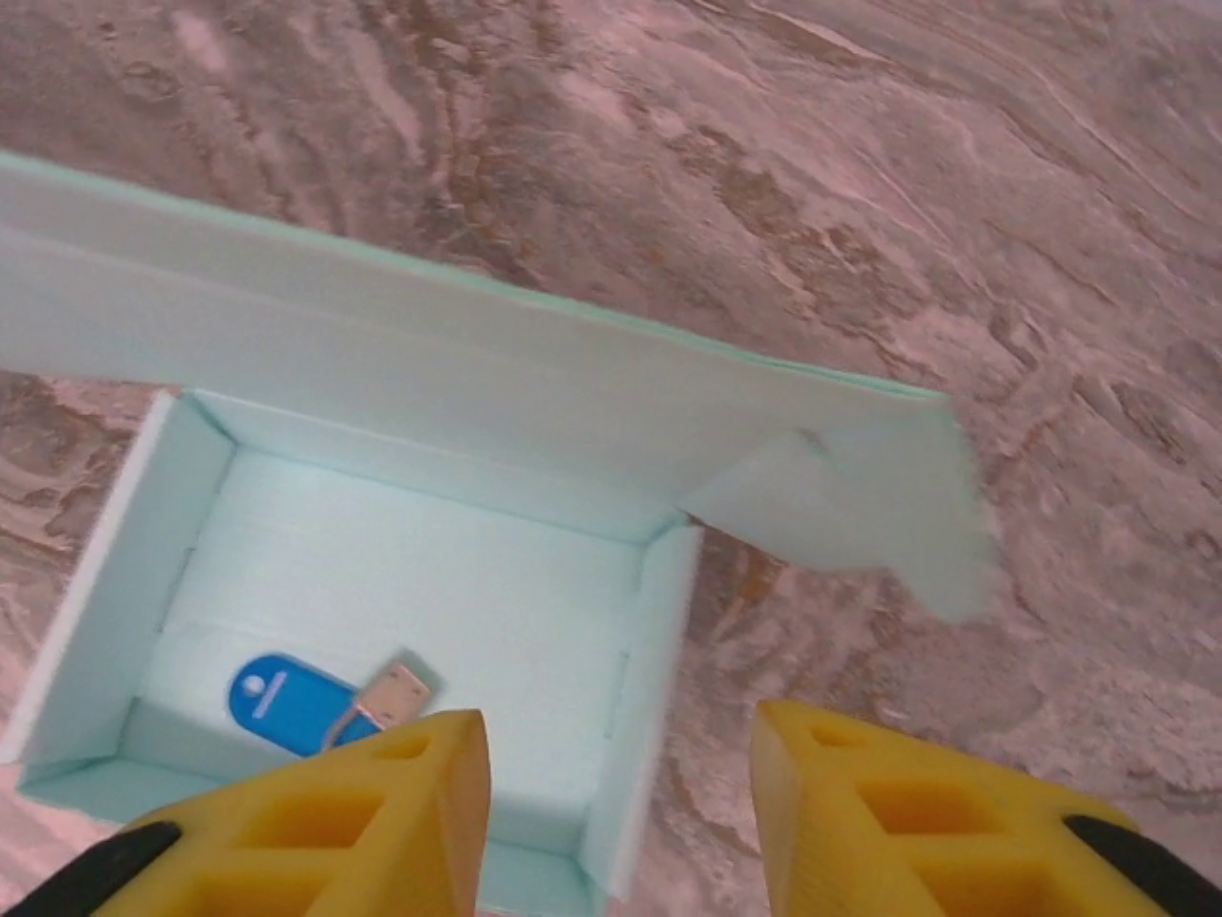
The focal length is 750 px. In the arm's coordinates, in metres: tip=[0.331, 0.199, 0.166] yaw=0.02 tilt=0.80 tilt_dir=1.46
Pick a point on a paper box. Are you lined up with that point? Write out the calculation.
Paper box: at (455, 469)
Spot straight below the gripper: (560, 736)
Offset right in the picture ≈ -0.034 m
Offset up in the picture ≈ 0.075 m
Picture right, in the arm's axes = (cos(yaw), sin(yaw)) = (cos(0.02), sin(0.02)) = (1.000, 0.020)
Picture up, in the arm's axes = (-sin(yaw), cos(yaw)) = (-0.020, 1.000)
Move = offset right × picture right + offset up × picture up = -0.034 × (1.000, 0.020) + 0.075 × (-0.020, 1.000) = (-0.036, 0.074) m
New position = tip + move = (0.331, 0.199) + (-0.036, 0.074) = (0.295, 0.273) m
Length of the move = √((-0.036)² + 0.074²) = 0.082 m
Lined up (within 0.02 m)? 0.082 ≥ 0.02, so no
